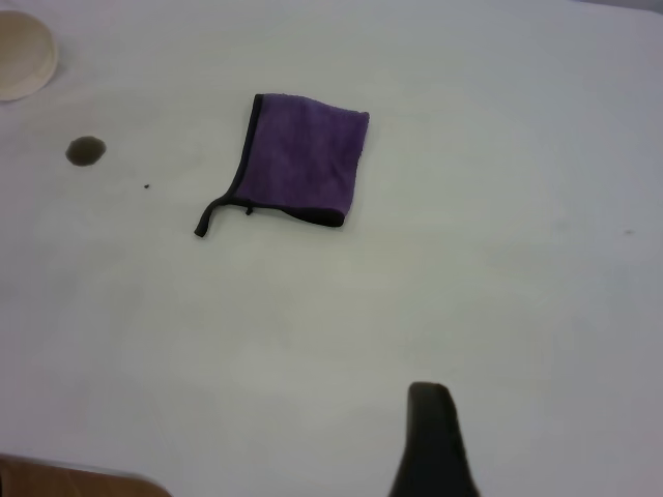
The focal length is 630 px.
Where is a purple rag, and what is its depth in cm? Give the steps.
Location: (305, 142)
Opposite edges: (240, 164), (353, 192)
Apparent span = √((353 - 240)² + (192 - 164)²) = 116 px
Physical span ≈ 10.6 cm
Distance = focal length × physical span / apparent span = 630 × 10.6 / 116 = 57.6 cm
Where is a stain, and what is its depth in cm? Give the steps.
Location: (86, 150)
Opposite edges: (72, 163), (96, 139)
Apparent span = √((96 - 72)² + (163 - 139)²) = 34 px
Physical span ≈ 3.2 cm
Distance = focal length × physical span / apparent span = 630 × 3.2 / 34 = 59.3 cm
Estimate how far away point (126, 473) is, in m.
0.442
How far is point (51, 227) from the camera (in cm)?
54.4
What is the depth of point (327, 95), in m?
0.633
